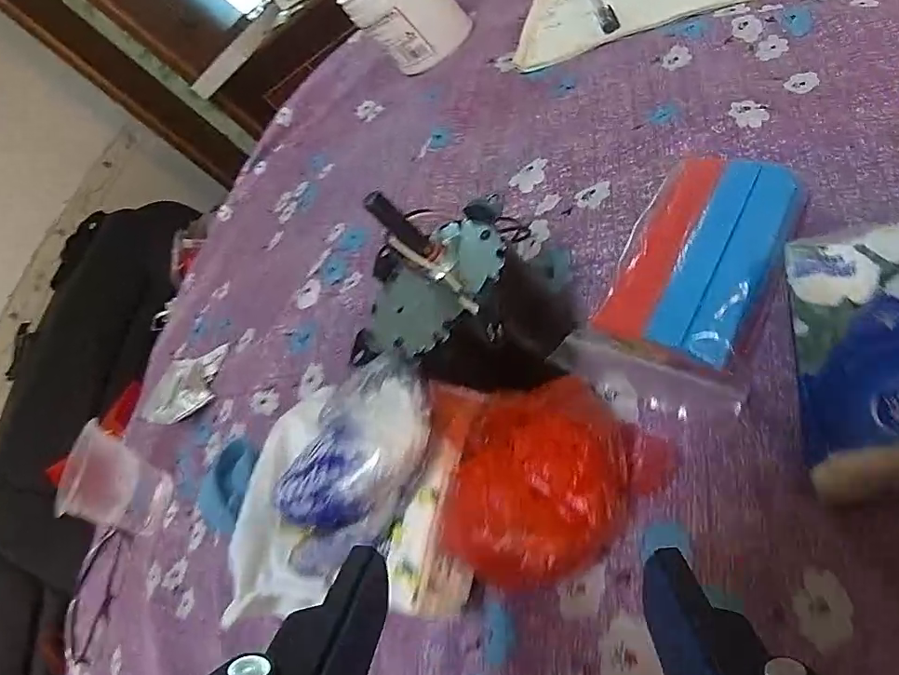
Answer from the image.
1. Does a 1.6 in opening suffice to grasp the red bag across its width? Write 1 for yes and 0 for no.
0
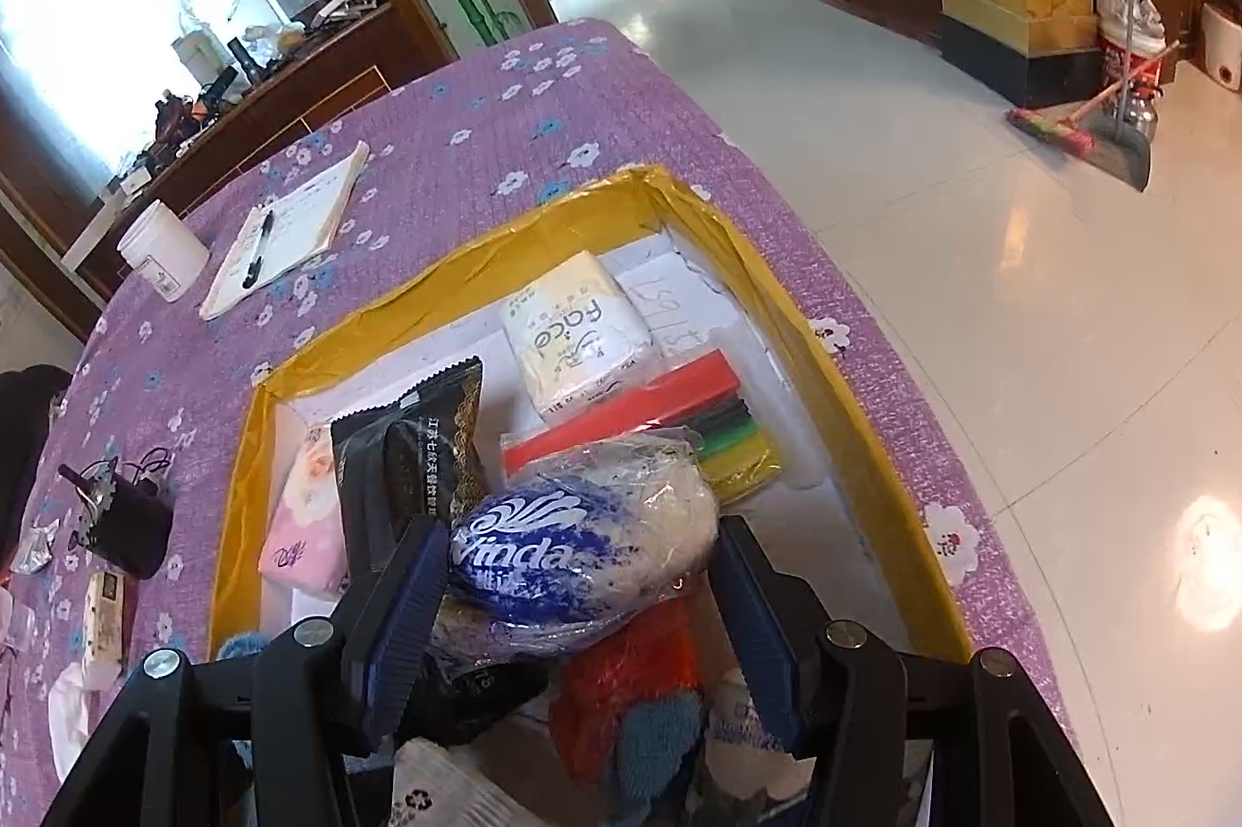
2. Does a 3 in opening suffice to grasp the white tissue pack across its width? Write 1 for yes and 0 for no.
1
